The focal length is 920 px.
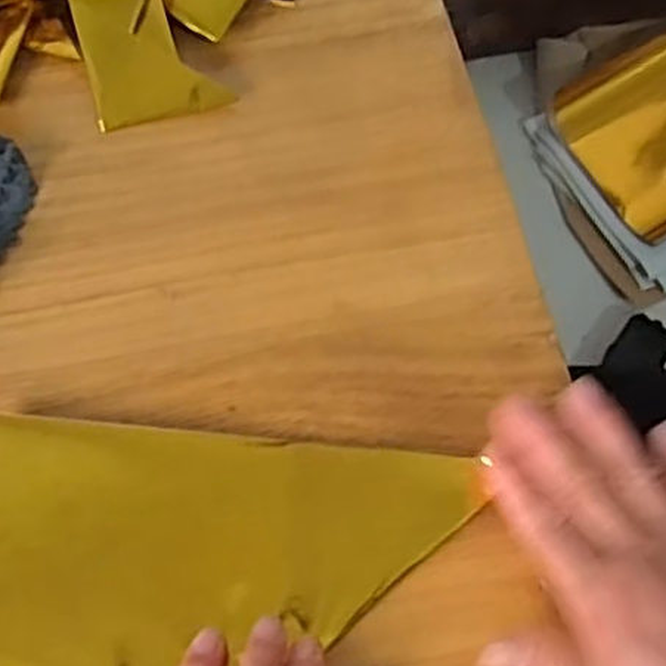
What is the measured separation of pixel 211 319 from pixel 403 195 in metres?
0.12

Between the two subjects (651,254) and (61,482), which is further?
(651,254)

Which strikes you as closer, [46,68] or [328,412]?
[328,412]

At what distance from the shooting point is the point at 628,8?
1.09 m

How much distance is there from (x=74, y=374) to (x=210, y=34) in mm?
207

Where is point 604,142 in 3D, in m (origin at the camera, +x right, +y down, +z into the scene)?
(0.297, -0.211, 1.024)

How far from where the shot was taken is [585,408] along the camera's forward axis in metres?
0.41

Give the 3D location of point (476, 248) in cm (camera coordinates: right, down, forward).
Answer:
(7.1, -4.3, 46.4)

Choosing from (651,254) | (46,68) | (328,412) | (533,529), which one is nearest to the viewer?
(533,529)

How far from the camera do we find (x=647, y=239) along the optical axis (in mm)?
977

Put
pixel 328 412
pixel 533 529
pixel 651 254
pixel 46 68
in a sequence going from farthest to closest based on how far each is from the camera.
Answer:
pixel 651 254, pixel 46 68, pixel 328 412, pixel 533 529

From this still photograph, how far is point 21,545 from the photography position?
38.9cm

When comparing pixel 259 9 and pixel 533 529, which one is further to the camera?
pixel 259 9

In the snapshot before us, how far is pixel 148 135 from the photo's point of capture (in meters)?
0.49

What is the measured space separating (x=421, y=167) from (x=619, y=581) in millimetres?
225

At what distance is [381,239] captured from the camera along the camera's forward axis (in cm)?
46.2

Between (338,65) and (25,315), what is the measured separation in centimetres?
21.9

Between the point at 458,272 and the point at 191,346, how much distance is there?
0.446ft

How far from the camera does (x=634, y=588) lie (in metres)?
0.36

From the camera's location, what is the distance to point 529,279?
46.2cm

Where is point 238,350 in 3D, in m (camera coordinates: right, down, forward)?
(-0.046, 0.008, 0.441)

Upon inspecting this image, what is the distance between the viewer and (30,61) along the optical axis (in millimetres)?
505

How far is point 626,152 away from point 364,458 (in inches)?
28.93
